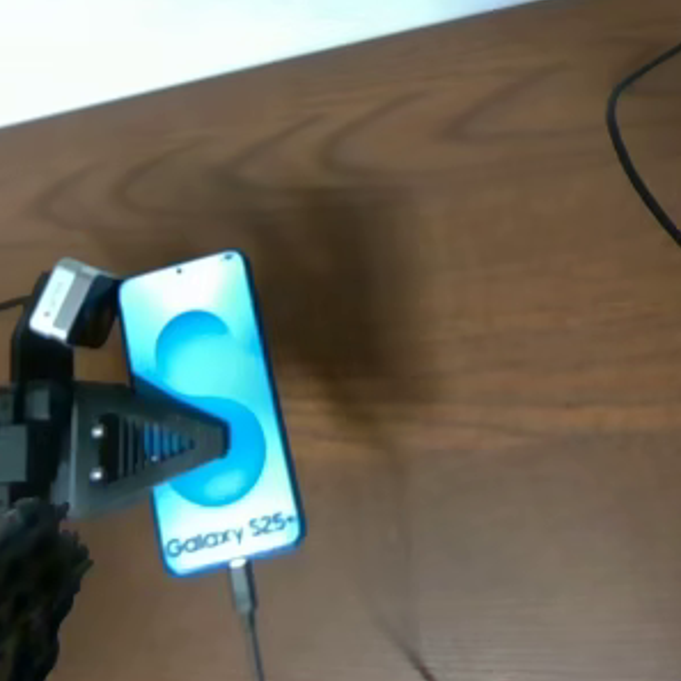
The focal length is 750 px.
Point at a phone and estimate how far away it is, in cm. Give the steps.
Position in the image: (228, 507)
Edge pixels: (173, 268), (238, 559)
Apparent span = √((238 − 173)² + (559 − 268)²) = 298 px
True span ≈ 15.4 cm
Distance from the camera = focal length × true span / apparent span = 750 × 15.4 / 298 = 38.8 cm
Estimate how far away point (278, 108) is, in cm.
64.9
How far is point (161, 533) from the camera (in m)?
0.374
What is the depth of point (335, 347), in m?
0.558
